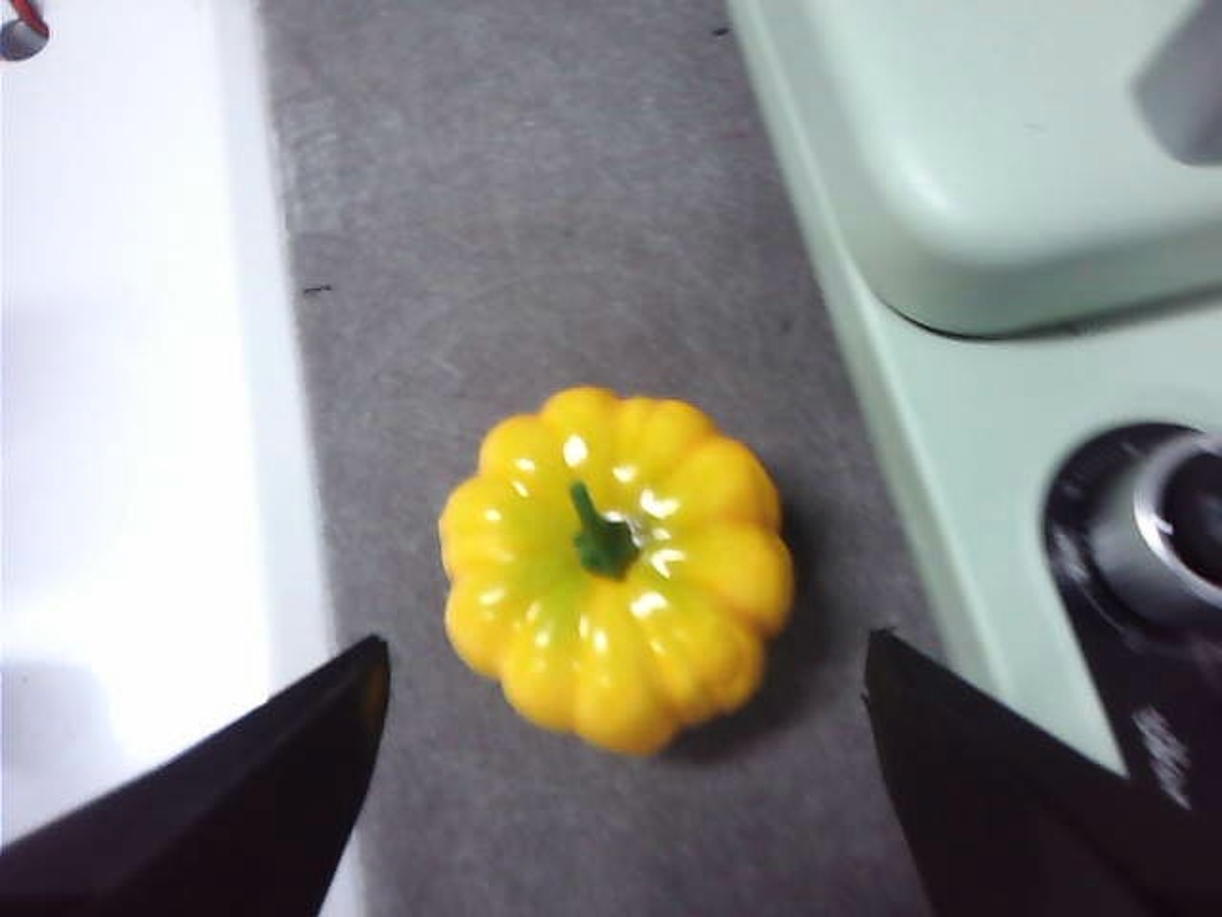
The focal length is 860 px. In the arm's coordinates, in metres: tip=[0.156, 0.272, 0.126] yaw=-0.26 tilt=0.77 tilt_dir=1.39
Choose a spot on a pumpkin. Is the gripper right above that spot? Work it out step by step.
Pumpkin: pixel (615, 564)
Going straight down, the gripper lands at: (649, 710)
Offset right in the image ≈ -0.006 m
Offset up in the image ≈ 0.028 m
Image right, in the arm's axes = (cos(yaw), sin(yaw)) = (cos(-0.26), sin(-0.26)) = (0.966, -0.257)
Image up, in the arm's axes = (-sin(yaw), cos(yaw)) = (0.257, 0.966)
Move = offset right * image right + offset up * image up = -0.006 * (0.966, -0.257) + 0.028 * (0.257, 0.966) = (0.001, 0.029) m
Target = tip + move = (0.156, 0.272) + (0.001, 0.029) = (0.157, 0.301) m
Length of the move = sqrt(0.001^2 + 0.029^2) = 0.029 m
Lined up (within 0.02 m)? 0.029 >= 0.02, so no
